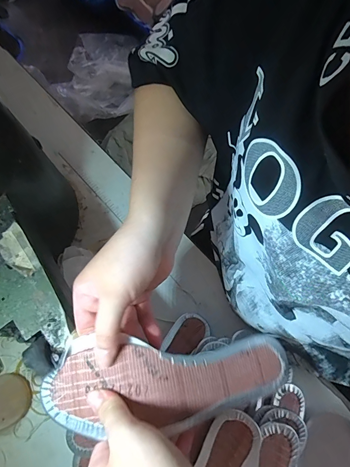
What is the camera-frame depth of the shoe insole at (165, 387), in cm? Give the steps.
Edge pixels: (41, 385), (280, 385)
Physical size parallel to the image plane ≈ 21.7 cm
Size in pixels = 280 − 41 = 239 px
Focal length ≈ 310 px
Distance from the camera = focal length × physical size ÷ size in pixels = 310 × 21.7 ÷ 239 = 28.1 cm
